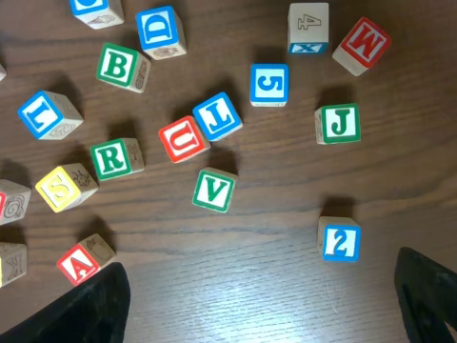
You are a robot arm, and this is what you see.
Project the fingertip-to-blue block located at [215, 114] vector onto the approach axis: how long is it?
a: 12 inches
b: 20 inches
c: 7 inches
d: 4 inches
c: 7 inches
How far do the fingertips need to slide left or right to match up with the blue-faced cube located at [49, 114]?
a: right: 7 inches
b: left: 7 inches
b: left: 7 inches
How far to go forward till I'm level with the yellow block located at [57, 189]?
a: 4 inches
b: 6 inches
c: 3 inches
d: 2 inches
b: 6 inches
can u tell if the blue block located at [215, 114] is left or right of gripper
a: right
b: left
b: left
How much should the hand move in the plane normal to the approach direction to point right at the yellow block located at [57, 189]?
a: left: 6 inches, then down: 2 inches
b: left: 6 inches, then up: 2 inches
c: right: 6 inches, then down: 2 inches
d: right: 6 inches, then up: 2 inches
a: left: 6 inches, then down: 2 inches
